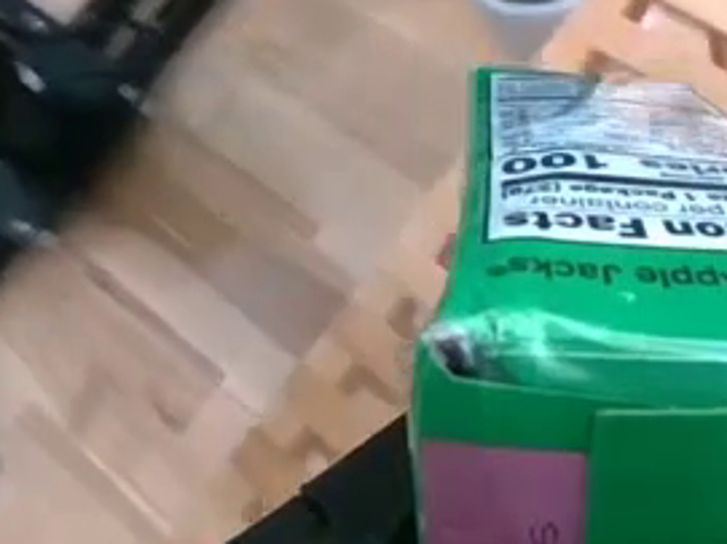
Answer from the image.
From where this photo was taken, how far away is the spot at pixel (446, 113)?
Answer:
The spot at pixel (446, 113) sits about 51.0 cm away.
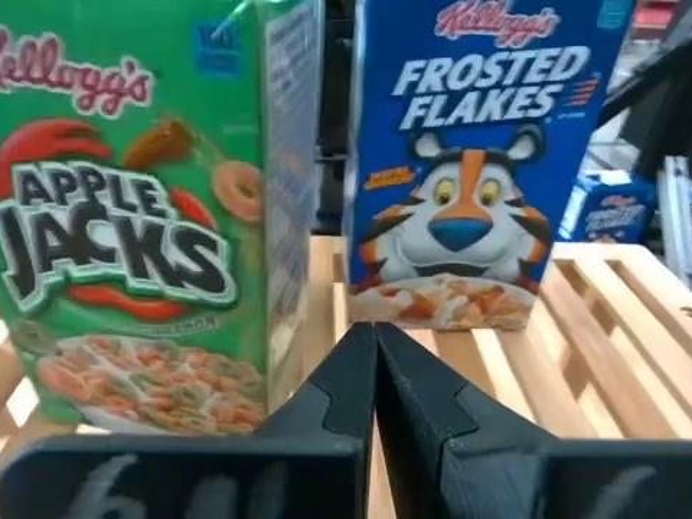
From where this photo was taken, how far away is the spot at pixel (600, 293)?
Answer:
The spot at pixel (600, 293) sits about 21.2 cm away.
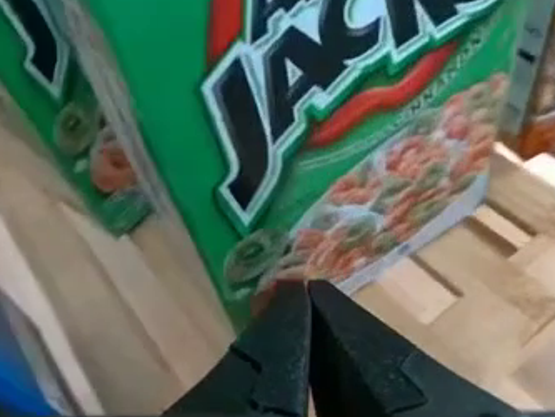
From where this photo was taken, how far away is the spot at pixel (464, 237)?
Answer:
The spot at pixel (464, 237) sits about 13.9 cm away.
